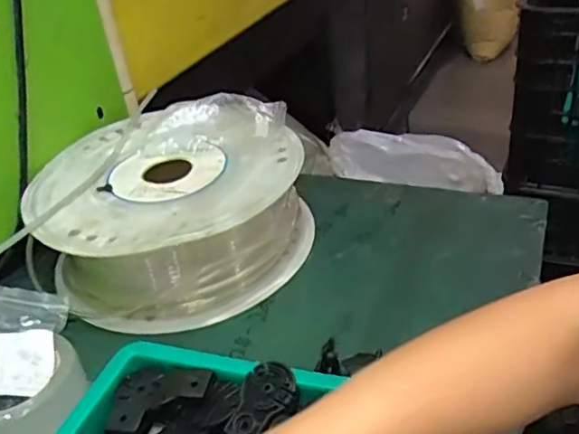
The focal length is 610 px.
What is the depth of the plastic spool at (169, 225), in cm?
71.9
